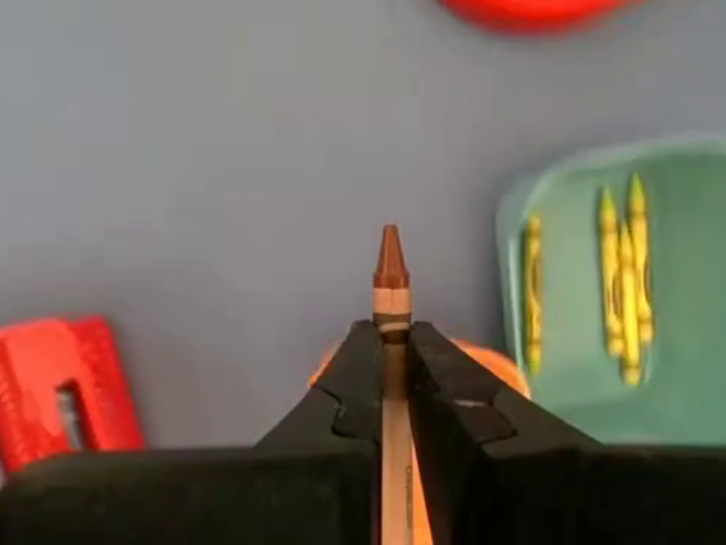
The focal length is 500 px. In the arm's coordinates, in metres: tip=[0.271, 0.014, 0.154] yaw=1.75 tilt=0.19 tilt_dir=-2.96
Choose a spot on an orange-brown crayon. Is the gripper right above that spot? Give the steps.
Orange-brown crayon: pixel (389, 280)
Where the gripper would land: (366, 260)
Offset right in the picture ≈ -0.002 m
Offset up in the picture ≈ 0.018 m (as if seen from straight overhead; perspective puts the point's pixel below the landing spot)
Picture right, in the arm's axes = (cos(yaw), sin(yaw)) = (cos(1.75), sin(1.75)) = (-0.178, 0.984)
Picture up, in the arm's axes = (-sin(yaw), cos(yaw)) = (-0.984, -0.178)
Move = offset right · picture right + offset up · picture up = -0.002 · (-0.178, 0.984) + 0.018 · (-0.984, -0.178) = (-0.017, -0.005) m
Goal = tip + move = (0.271, 0.014) + (-0.017, -0.005) = (0.254, 0.009) m
Length of the move = √((-0.017)² + (-0.005)²) = 0.018 m
Lined up (within 0.02 m)? 0.018 < 0.02, so yes
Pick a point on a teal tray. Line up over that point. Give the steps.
Teal tray: pixel (634, 288)
Where the gripper would land: (366, 260)
Offset right in the picture ≈ 0.145 m
Offset up in the picture ≈ -0.015 m
Picture right, in the arm's axes = (cos(yaw), sin(yaw)) = (cos(1.75), sin(1.75)) = (-0.178, 0.984)
Picture up, in the arm's axes = (-sin(yaw), cos(yaw)) = (-0.984, -0.178)
Move = offset right · picture right + offset up · picture up = 0.145 · (-0.178, 0.984) + (-0.015) · (-0.984, -0.178) = (-0.011, 0.145) m
Goal = tip + move = (0.271, 0.014) + (-0.011, 0.145) = (0.260, 0.159) m
Length of the move = √((-0.011)² + 0.145²) = 0.145 m
Already lined up (within 0.02 m)? 0.145 ≥ 0.02, so no
